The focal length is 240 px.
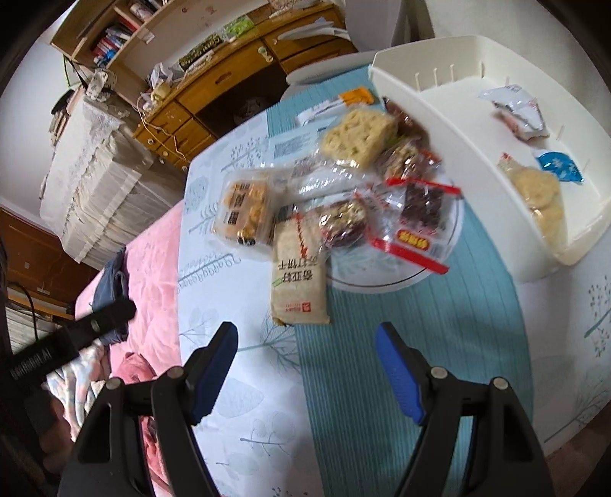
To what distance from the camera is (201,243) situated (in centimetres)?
35.5

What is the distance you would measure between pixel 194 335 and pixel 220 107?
1441mm

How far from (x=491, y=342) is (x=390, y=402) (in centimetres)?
11.1

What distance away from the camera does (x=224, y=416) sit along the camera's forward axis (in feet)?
0.81

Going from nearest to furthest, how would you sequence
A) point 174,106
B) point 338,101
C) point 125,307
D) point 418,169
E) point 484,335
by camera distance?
1. point 125,307
2. point 484,335
3. point 418,169
4. point 338,101
5. point 174,106

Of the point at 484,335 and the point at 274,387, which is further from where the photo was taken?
the point at 274,387

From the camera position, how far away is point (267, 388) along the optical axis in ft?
0.77

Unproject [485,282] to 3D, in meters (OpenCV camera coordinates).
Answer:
(0.169, 0.018, 0.173)

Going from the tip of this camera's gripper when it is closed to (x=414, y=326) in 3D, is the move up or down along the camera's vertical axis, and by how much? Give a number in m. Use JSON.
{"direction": "down", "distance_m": 0.022}

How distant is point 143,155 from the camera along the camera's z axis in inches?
41.08

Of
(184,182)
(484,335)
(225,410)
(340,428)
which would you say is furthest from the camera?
(184,182)

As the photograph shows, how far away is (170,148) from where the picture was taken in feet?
3.41

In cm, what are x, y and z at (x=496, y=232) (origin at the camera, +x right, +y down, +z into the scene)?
(17.2, -2.8, 15.9)

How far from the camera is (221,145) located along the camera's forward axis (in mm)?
431

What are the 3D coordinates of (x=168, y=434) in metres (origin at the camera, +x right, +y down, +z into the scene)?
(-0.036, 0.045, 0.041)

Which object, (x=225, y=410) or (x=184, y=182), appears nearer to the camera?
(x=225, y=410)

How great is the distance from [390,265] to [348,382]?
121 millimetres

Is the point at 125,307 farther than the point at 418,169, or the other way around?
the point at 418,169

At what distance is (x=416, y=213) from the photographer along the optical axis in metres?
0.20

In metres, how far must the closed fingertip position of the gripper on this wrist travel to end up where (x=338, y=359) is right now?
0.11

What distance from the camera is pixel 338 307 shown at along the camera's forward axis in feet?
0.76

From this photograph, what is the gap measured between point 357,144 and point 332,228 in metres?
0.10

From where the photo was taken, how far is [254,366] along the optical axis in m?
0.25

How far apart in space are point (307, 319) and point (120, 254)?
981 millimetres

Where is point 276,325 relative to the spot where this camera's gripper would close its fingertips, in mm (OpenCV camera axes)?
(-35, 33, 125)

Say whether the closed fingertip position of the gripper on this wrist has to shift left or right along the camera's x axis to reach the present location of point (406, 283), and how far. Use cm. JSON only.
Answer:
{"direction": "right", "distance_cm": 9.4}

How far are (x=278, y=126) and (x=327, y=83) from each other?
0.467 ft
